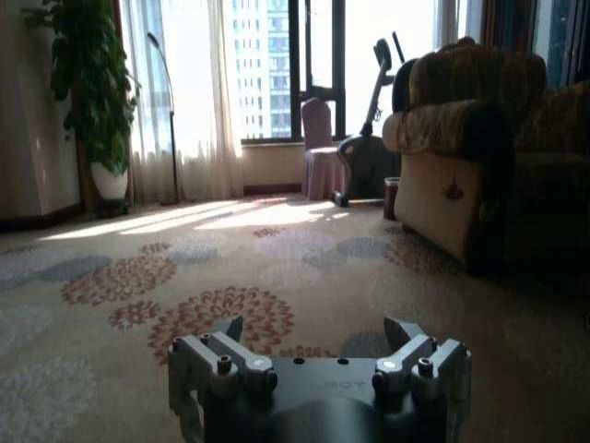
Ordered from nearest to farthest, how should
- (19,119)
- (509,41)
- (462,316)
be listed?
(462,316)
(19,119)
(509,41)

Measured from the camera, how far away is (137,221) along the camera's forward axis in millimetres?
2774

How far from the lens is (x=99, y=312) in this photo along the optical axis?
1331 mm

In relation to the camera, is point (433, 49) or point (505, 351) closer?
point (505, 351)

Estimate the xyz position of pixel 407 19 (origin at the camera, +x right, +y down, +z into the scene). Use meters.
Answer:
(1.446, -2.026, 3.951)

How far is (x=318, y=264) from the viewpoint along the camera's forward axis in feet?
5.724

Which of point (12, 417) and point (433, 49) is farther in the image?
point (433, 49)

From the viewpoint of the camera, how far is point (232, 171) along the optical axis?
370.7cm

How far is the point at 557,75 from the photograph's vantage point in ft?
10.517

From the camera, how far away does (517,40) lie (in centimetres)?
371.4

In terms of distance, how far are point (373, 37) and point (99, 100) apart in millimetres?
3211

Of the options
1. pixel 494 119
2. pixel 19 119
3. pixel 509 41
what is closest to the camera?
pixel 494 119

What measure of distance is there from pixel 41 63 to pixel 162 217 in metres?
1.480

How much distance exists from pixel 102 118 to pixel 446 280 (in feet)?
9.810

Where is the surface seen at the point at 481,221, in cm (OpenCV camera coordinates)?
(91.3, -0.7, 148.8)

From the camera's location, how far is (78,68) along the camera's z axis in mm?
2634

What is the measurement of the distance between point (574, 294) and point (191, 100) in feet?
11.783

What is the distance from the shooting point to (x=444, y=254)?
5.984ft

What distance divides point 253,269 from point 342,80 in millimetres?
2883

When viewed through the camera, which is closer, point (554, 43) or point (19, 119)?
point (19, 119)

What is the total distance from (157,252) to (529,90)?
8.792ft

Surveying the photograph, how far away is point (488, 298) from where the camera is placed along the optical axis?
134.5 cm

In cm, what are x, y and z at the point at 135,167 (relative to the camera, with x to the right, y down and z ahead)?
(-194.7, -50.5, 356.4)
